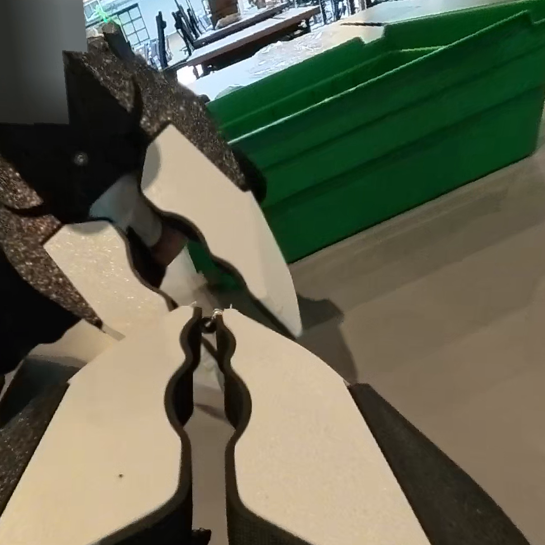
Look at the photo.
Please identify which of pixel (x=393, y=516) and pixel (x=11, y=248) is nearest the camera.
pixel (x=393, y=516)
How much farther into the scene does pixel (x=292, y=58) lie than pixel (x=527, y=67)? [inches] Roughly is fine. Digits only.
32
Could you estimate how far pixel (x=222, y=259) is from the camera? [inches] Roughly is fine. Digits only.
6
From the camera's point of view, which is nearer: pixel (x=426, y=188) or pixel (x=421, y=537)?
pixel (x=421, y=537)
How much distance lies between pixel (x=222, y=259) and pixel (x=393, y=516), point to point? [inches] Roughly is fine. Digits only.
4
